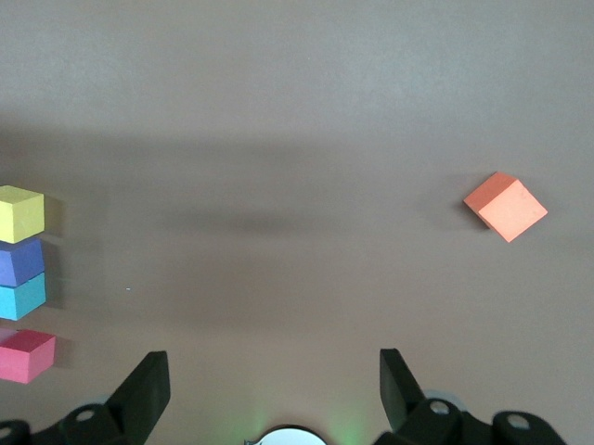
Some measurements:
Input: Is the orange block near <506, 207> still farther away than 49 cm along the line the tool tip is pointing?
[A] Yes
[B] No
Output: [B]
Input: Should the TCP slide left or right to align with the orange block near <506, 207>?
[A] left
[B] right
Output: [B]
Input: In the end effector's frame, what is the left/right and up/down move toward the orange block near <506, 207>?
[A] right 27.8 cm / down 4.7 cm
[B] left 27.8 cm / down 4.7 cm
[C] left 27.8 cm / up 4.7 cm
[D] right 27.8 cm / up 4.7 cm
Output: [D]
